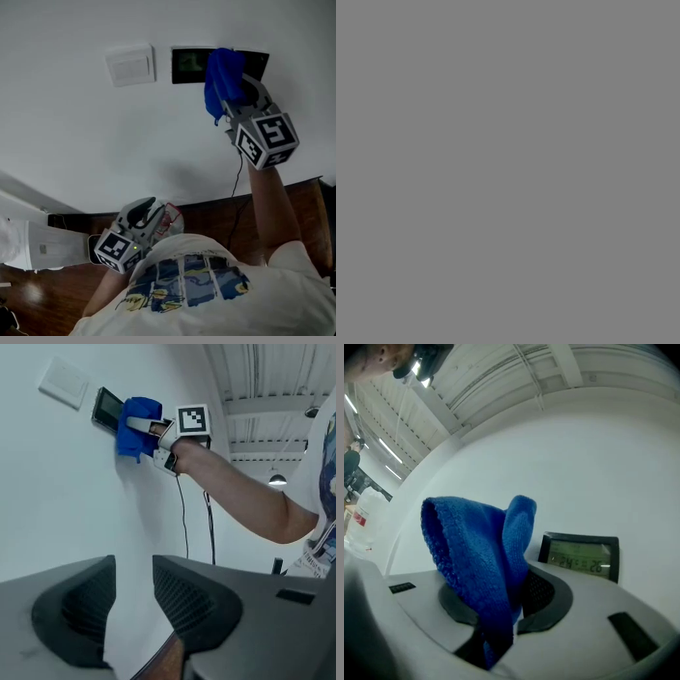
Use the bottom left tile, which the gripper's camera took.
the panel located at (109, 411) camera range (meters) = 0.27
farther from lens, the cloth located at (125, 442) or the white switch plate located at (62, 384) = cloth
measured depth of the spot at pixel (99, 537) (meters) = 0.31
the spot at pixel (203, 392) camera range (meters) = 0.99
